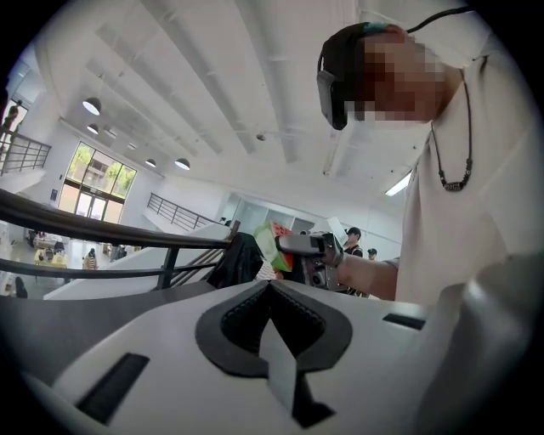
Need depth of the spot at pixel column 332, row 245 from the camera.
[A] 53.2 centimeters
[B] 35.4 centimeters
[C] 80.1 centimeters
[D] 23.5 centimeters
[D]
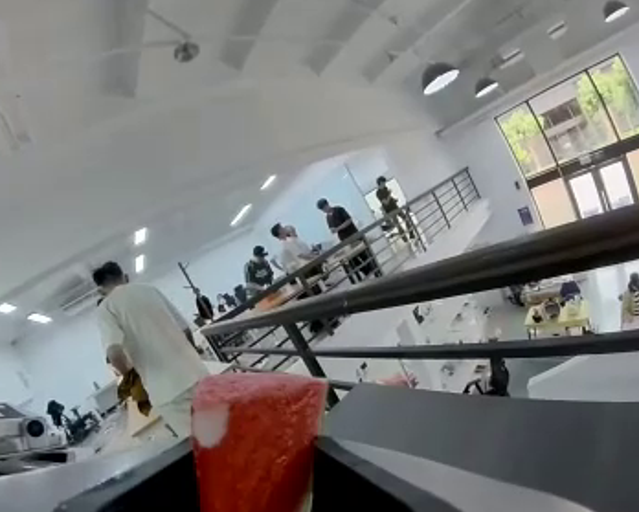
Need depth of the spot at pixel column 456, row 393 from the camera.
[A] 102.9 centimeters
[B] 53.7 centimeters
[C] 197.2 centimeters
[B]
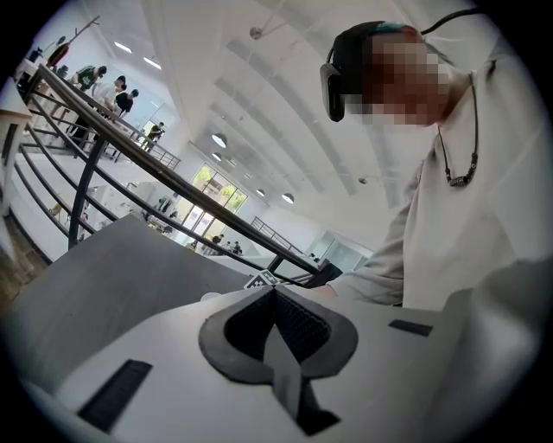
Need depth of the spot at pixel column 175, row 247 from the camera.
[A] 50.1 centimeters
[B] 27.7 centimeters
[A]
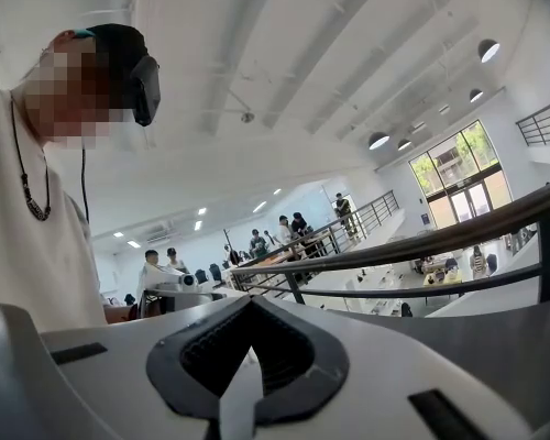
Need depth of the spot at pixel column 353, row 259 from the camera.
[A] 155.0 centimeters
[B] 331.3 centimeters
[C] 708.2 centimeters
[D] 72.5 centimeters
[D]
